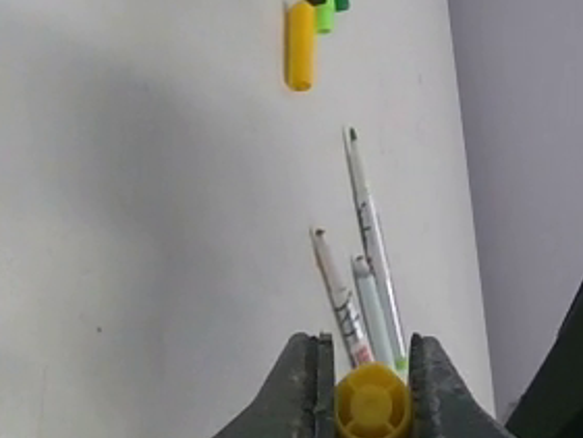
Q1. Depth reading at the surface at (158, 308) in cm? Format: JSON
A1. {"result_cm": 24.7}

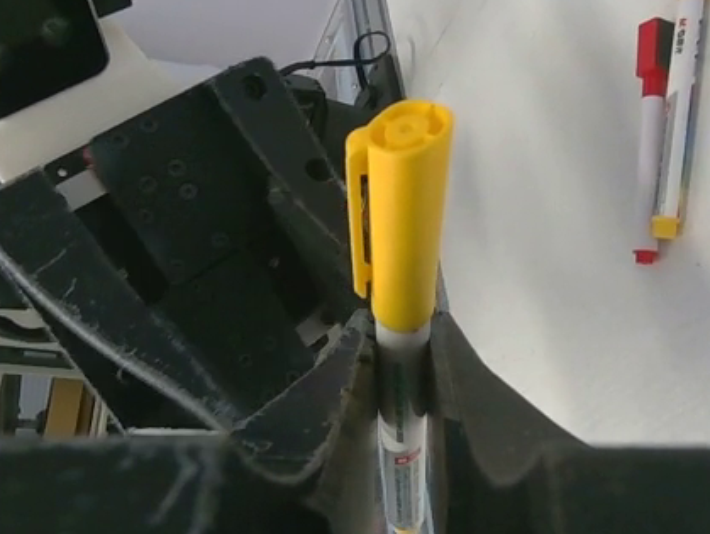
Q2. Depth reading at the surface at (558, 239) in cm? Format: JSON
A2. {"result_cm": 32.4}

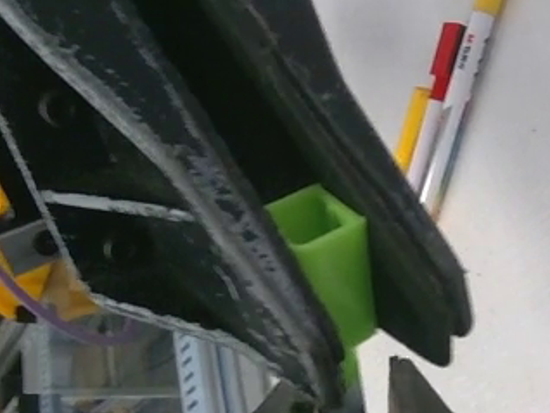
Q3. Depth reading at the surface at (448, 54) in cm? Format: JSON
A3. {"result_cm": 29.7}

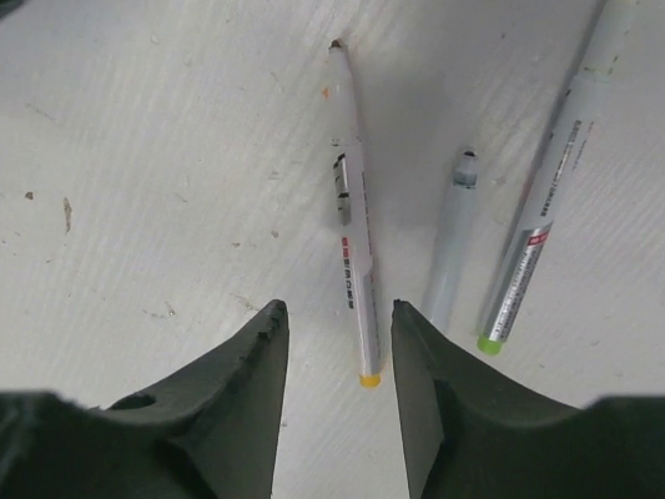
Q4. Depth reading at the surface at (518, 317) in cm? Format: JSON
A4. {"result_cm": 18.0}

